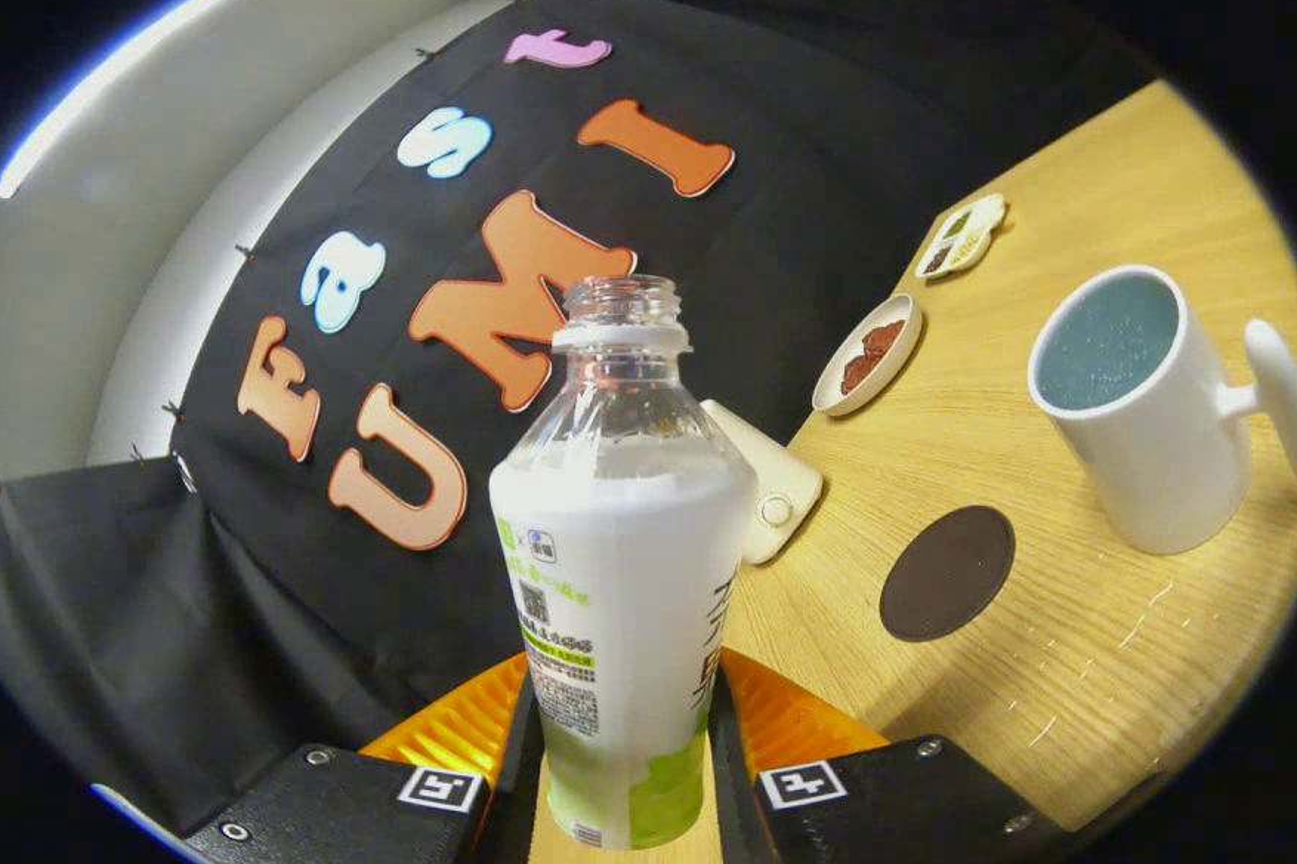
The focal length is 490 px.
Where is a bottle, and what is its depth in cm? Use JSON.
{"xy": [621, 488], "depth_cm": 8.1}
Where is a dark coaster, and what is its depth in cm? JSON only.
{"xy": [957, 558], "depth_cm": 20.3}
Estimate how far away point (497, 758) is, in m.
0.081
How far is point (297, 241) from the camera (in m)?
0.848
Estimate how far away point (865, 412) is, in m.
0.468
